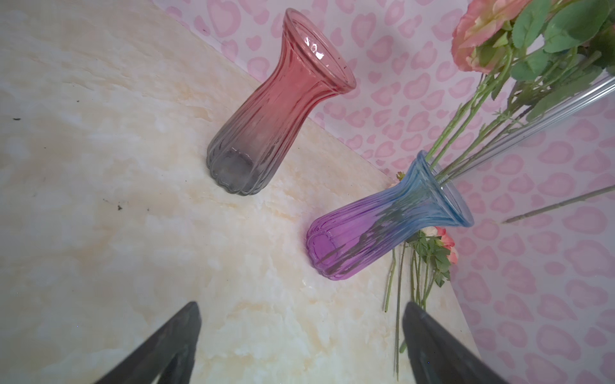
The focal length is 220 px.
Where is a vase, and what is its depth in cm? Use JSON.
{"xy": [312, 75], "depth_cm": 20.4}
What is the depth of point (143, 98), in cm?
31.5
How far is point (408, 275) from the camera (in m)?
0.551
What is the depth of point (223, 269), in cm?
26.7
